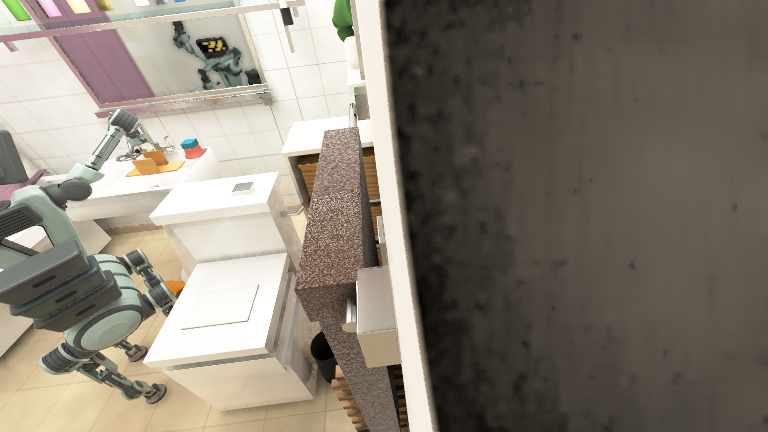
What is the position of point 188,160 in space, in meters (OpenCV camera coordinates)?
(-1.298, -0.369, 1.856)

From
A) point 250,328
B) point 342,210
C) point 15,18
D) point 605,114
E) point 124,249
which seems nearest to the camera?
point 605,114

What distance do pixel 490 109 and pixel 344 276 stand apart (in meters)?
0.237

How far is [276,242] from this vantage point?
4.333 feet

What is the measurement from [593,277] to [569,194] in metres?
0.027

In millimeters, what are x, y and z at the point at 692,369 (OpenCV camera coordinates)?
(66, 33, 59)

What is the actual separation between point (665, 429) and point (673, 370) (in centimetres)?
1.7

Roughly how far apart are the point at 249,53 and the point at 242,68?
4.37 inches

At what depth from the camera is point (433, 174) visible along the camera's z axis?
1.005 ft

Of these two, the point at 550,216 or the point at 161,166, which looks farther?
the point at 161,166

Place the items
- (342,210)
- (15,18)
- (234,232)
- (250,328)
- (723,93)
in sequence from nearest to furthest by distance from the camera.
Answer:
(723,93), (342,210), (250,328), (234,232), (15,18)

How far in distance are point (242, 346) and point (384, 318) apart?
0.972 metres

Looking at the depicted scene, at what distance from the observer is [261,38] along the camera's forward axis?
1750 millimetres

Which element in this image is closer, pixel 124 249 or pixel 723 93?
pixel 723 93

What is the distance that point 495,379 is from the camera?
18.7 cm

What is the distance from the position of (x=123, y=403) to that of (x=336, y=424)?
1175 mm

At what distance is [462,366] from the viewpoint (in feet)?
0.927

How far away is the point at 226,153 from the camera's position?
2.212m

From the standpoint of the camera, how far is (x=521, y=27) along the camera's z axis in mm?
106

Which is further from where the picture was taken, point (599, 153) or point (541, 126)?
point (541, 126)

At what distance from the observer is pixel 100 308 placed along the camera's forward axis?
1.108 metres

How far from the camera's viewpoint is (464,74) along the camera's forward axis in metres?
0.173

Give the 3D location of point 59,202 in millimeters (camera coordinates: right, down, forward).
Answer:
(-1284, -53, 1106)
